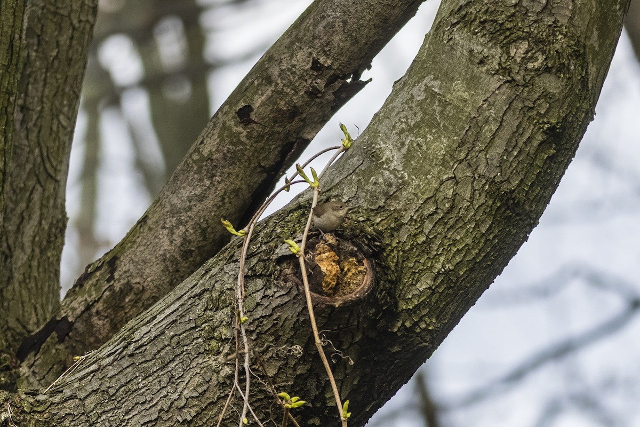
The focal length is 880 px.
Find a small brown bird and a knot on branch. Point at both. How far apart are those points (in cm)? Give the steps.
Small brown bird: at (329, 215), depth ≈ 193.6 cm
Knot on branch: at (337, 271), depth ≈ 189.5 cm
Gap across the image ≈ 12.1 cm
Depth gap = 193.6 - 189.5 = 4.1 cm
Distance = sqrt(gap across the image^2 + depth gap^2) = sqrt(12.1^2 + 4.1^2) = 12.8 cm
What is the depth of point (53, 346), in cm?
247.8
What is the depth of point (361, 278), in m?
1.90
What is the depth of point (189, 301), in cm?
202.2
